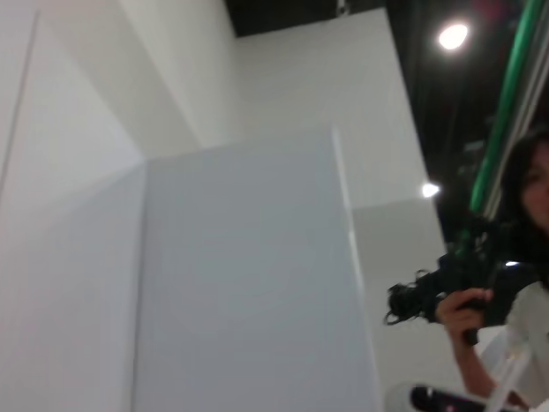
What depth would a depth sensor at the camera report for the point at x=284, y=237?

About 0.94 m.

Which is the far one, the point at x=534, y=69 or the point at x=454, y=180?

The point at x=454, y=180.

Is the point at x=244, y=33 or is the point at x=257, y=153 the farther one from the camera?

The point at x=244, y=33.

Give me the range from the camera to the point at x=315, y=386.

About 0.80 m.

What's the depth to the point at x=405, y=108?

About 2.39 m.

